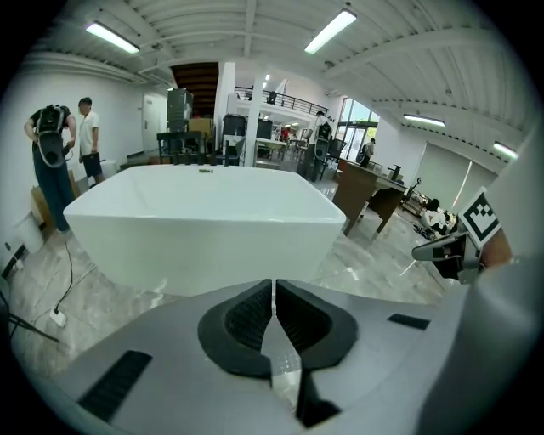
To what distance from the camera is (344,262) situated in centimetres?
102.6

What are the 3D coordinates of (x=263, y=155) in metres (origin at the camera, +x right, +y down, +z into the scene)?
(-0.276, -1.720, 3.432)

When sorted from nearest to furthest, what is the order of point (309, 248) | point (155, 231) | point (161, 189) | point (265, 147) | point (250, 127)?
point (155, 231), point (309, 248), point (161, 189), point (250, 127), point (265, 147)

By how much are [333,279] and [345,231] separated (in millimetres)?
729

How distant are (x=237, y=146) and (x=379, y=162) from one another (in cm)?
535.4

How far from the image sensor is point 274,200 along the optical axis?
3.309 feet

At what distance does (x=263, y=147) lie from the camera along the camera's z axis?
10.362 feet

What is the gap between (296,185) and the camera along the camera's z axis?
92.5 centimetres

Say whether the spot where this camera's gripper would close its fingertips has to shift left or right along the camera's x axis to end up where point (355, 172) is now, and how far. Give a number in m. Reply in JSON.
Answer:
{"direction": "right", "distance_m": 0.905}

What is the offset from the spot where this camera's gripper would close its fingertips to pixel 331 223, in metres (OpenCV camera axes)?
(0.210, -0.028, 0.345)

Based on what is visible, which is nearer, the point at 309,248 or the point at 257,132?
the point at 309,248

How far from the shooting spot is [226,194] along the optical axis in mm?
924

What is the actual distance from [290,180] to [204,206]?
693mm

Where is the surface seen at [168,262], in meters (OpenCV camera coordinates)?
(-0.415, 0.183, 0.412)

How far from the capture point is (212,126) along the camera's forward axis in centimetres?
253.9

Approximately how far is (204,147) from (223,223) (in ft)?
10.279

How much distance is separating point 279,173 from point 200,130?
2798 mm

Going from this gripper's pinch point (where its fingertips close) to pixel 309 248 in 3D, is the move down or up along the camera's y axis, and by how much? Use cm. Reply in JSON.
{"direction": "down", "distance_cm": 8.4}

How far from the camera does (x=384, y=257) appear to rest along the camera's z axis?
1139mm

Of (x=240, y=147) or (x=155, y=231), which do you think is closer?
(x=155, y=231)

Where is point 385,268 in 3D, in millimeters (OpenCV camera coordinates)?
(1149, 529, 1005)

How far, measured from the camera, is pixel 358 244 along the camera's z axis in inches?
50.48

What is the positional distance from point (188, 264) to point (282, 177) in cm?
83.7

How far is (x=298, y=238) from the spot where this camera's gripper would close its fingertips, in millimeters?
368

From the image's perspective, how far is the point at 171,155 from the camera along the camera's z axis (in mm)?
2362

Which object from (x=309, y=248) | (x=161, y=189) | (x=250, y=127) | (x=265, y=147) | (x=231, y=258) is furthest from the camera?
(x=265, y=147)

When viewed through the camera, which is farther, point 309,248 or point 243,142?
point 243,142
